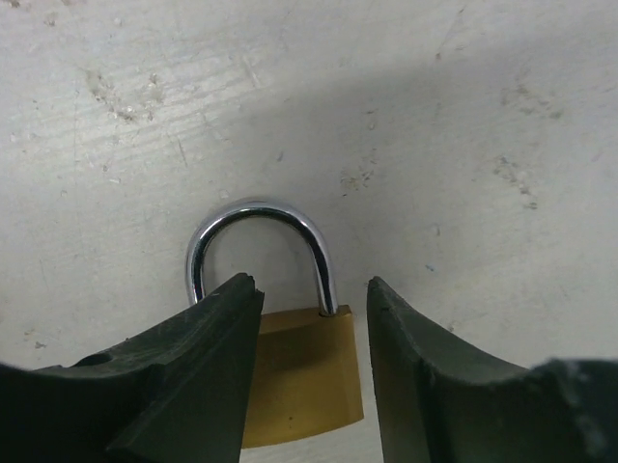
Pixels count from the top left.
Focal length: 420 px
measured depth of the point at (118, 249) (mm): 161
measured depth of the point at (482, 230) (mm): 176
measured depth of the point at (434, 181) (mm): 169
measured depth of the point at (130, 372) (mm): 61
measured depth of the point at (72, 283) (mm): 162
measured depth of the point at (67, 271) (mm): 161
